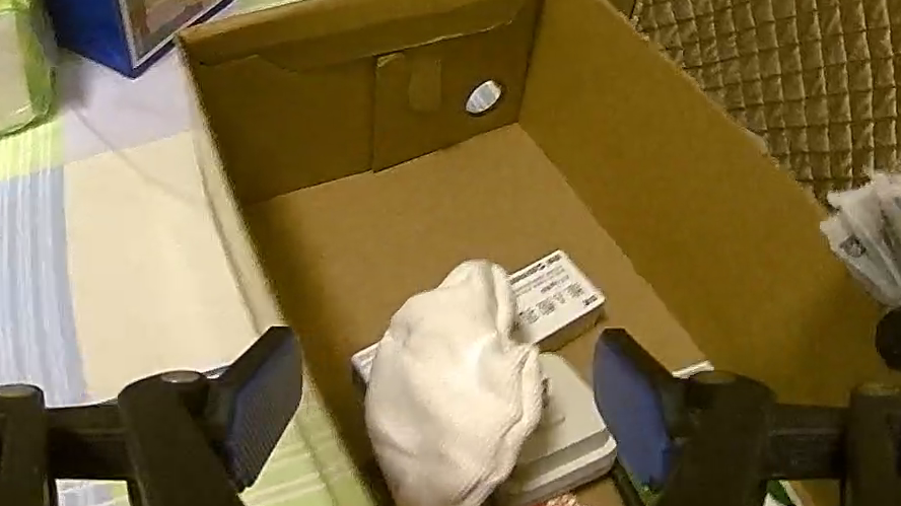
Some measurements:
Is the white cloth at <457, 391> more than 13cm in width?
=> no
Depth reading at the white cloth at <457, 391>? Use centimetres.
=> 26.3cm
